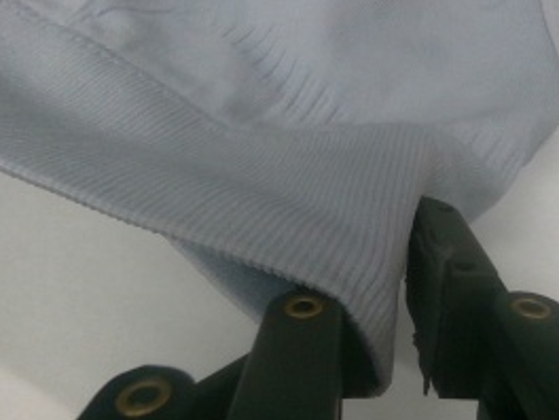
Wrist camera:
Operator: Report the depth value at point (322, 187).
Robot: 11.3 cm
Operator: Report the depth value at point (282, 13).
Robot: 18.2 cm
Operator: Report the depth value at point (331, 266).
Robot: 8.4 cm
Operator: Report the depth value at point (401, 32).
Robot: 17.7 cm
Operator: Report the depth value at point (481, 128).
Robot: 15.5 cm
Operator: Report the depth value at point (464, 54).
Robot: 17.1 cm
